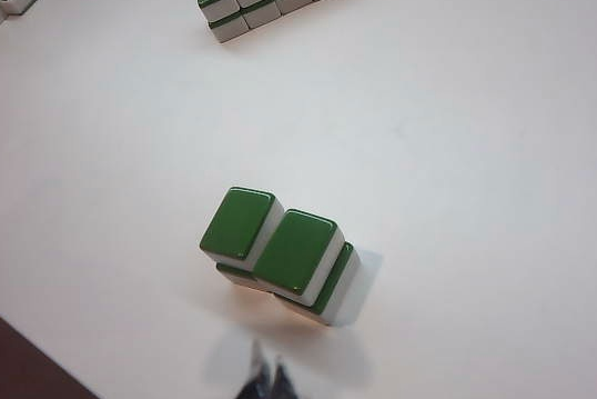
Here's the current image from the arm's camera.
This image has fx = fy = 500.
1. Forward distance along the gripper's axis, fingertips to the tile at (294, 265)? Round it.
About 13 cm.
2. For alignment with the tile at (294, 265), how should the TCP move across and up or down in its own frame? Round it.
Left 1 cm; down 10 cm.
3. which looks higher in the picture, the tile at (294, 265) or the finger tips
The tile at (294, 265).
